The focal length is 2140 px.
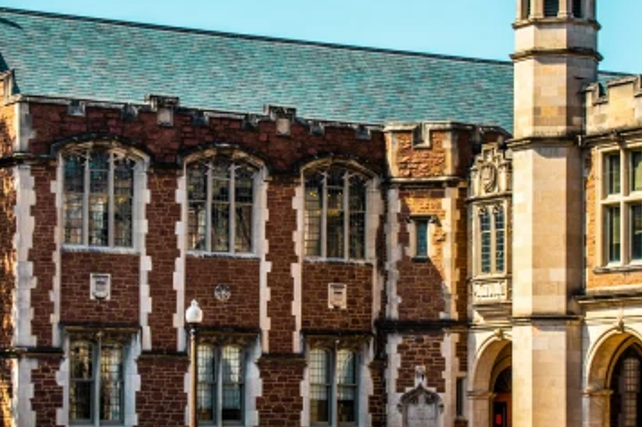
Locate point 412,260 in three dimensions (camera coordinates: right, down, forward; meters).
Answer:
(1.94, 1.00, 45.71)

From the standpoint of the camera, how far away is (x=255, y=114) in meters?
44.7

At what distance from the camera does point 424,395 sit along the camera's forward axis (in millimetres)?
45485

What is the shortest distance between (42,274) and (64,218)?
121cm

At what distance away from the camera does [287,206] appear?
44.9 meters

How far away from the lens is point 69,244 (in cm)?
4279

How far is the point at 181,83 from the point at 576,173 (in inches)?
391

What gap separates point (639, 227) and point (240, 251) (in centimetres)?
910

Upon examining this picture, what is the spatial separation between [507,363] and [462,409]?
1601 millimetres

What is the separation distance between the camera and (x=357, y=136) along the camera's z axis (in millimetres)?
45724

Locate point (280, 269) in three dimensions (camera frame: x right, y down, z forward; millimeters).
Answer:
(-849, 1169, 44910)

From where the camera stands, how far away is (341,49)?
49683 millimetres

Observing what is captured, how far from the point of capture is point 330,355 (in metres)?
45.5

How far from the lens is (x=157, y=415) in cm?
4335

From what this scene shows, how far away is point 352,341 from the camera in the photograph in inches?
1794

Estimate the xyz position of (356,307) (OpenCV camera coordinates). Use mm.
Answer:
(748, 1994, 45671)

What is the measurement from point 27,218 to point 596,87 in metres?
11.4

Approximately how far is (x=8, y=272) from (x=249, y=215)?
17.6 feet
